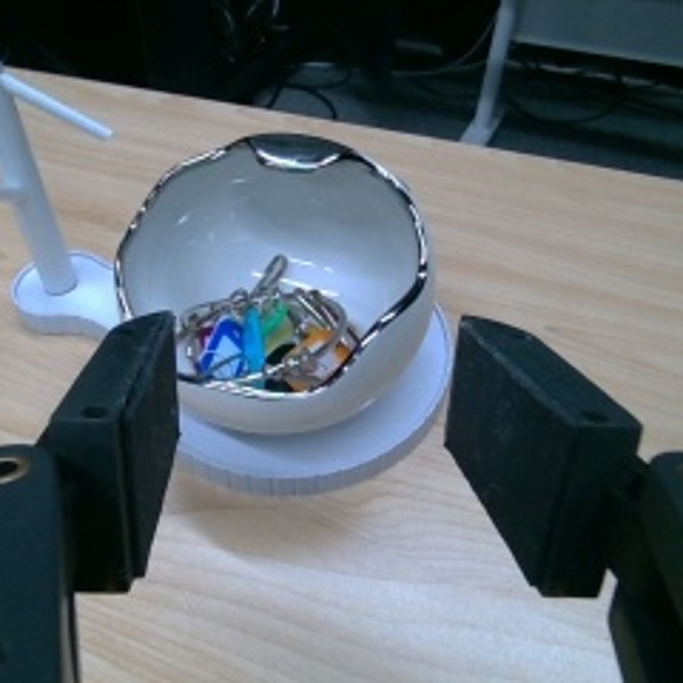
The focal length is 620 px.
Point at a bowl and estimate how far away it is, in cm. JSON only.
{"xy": [274, 206], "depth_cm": 31.7}
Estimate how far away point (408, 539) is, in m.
0.263
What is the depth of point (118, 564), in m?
0.076
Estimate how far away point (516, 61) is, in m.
1.816
